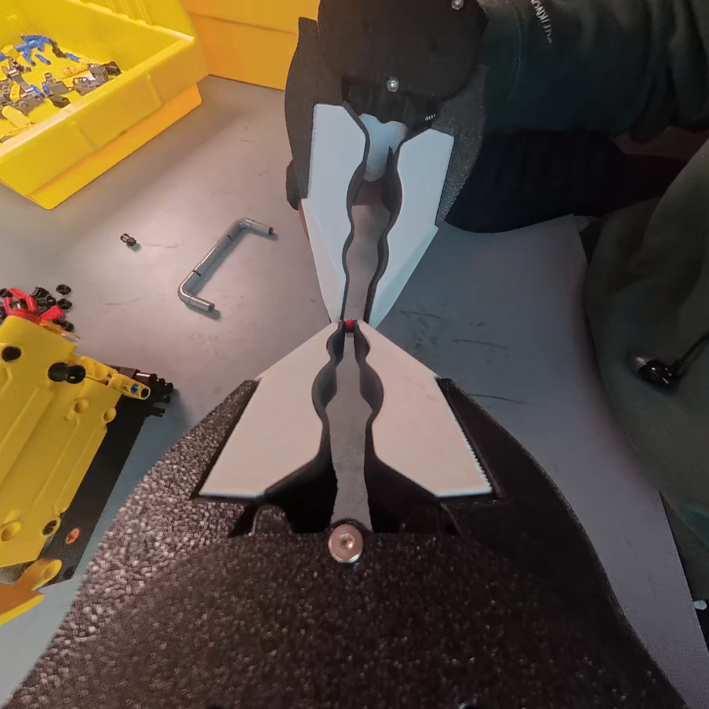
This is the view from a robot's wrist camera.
which nearer the surface at (405, 609) vs the surface at (553, 405)	The surface at (405, 609).
the surface at (161, 208) / the surface at (490, 117) distance	275 millimeters.
the surface at (177, 132) distance from viewpoint	296 millimeters.
camera-to-surface at (161, 208) distance	254 millimeters.
depth of the surface at (490, 117)	226 millimeters.
